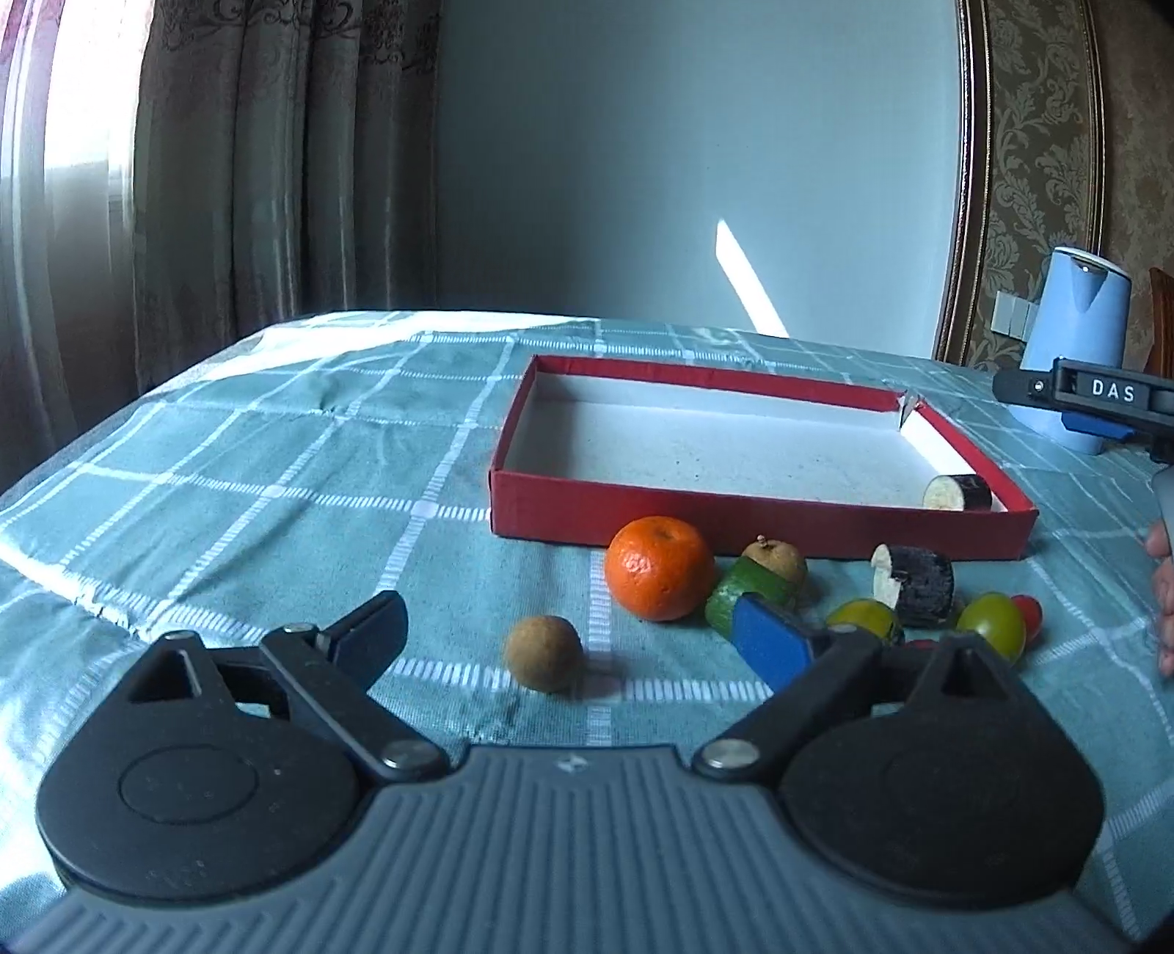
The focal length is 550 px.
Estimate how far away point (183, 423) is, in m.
0.344
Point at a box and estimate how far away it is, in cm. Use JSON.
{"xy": [605, 442], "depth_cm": 35.0}
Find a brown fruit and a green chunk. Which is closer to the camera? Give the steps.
Brown fruit: pixel (544, 650), depth ≈ 16.8 cm
Green chunk: pixel (743, 577), depth ≈ 19.3 cm
Compare the depths: 16.8 < 19.3
Closer to the camera: brown fruit
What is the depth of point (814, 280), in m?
1.086
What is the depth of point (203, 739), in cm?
5.4
